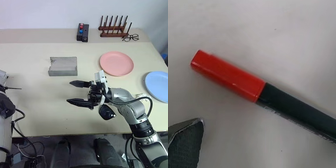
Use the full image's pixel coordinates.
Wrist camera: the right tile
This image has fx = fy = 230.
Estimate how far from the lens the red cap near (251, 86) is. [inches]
4.3 in.

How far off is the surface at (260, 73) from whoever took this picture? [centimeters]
12.7 cm.

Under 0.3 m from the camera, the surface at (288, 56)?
Yes.

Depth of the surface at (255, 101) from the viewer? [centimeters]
11.1 cm.

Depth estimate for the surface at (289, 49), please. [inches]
5.2 in.

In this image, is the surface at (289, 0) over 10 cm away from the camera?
Yes.

